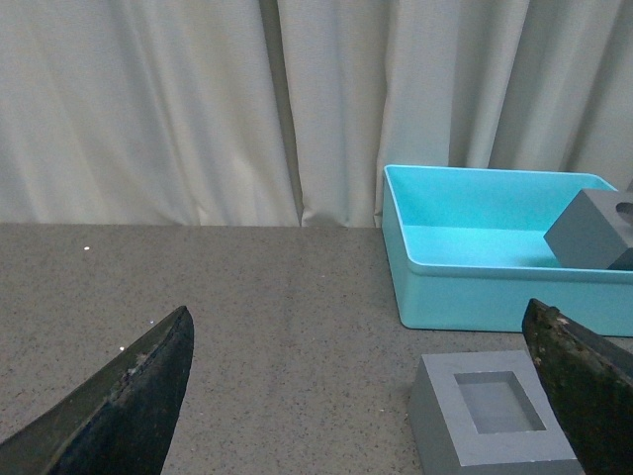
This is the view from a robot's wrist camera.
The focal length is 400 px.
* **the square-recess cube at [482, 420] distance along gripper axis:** 107 millimetres
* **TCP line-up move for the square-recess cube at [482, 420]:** right 113 millimetres; down 192 millimetres
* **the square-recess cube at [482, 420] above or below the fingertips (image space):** below
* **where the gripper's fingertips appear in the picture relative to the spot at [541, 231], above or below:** below
